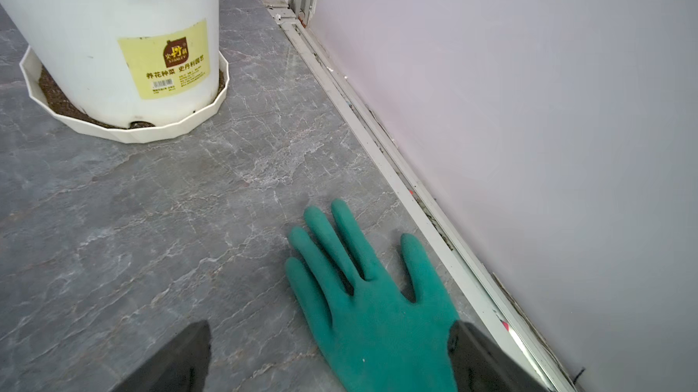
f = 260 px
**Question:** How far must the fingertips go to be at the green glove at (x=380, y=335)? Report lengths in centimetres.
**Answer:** 10.6 centimetres

